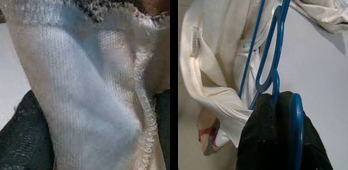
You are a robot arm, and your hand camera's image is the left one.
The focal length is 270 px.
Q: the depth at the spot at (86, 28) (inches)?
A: roughly 2.8 in
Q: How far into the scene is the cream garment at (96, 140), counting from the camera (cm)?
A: roughly 7.7 cm
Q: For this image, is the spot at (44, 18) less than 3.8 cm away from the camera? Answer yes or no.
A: no
